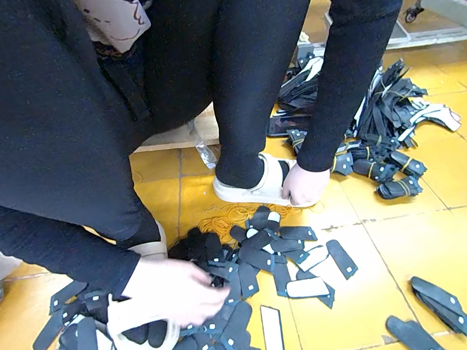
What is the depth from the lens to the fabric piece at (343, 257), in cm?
44.2
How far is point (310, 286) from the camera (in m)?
0.406
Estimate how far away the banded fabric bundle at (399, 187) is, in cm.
51.4
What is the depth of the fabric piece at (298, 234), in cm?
47.8
